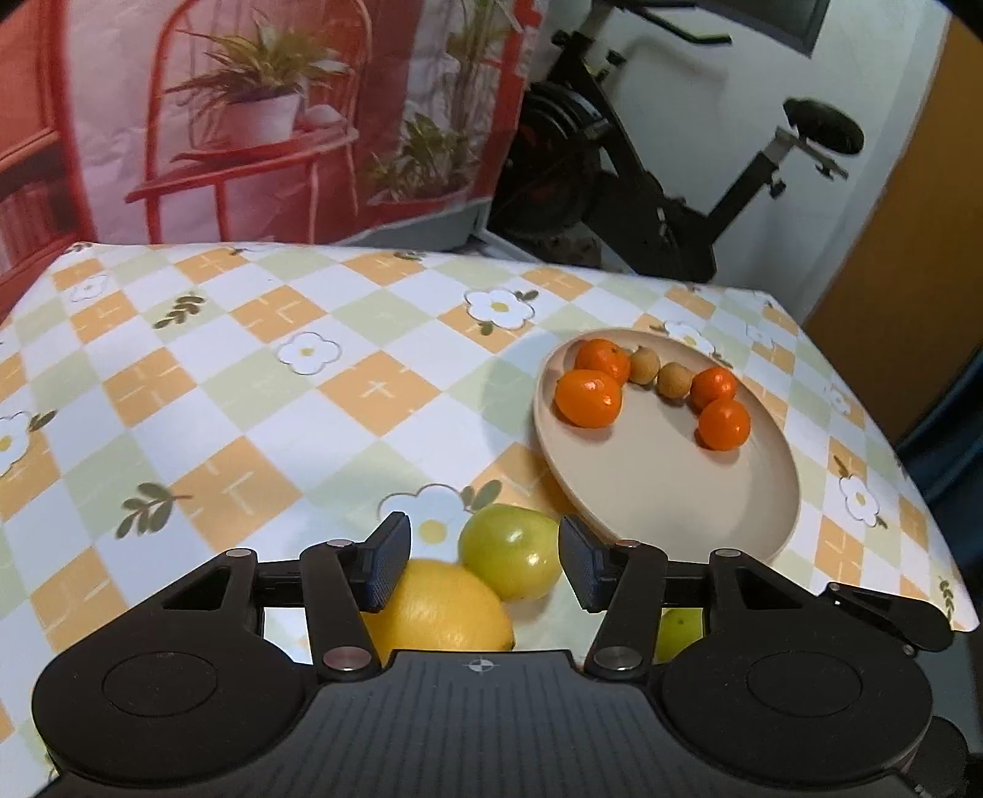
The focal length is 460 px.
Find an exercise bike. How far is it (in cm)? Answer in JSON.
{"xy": [646, 185], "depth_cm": 86.7}
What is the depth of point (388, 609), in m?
0.143
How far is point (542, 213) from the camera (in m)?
1.255
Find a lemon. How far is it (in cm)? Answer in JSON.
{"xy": [437, 608], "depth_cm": 14.7}
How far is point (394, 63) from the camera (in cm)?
68.0
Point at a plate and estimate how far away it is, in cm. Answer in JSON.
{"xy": [646, 491], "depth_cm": 25.9}
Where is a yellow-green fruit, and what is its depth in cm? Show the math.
Position in the image: (510, 553)
Edge pixels: (509, 504), (509, 601)
Size in the image = 601 − 504 = 97 px
Physical size ≈ 4.1 cm
Depth = focal length × physical size / size in the image = 460 × 4.1 / 97 = 19.4 cm
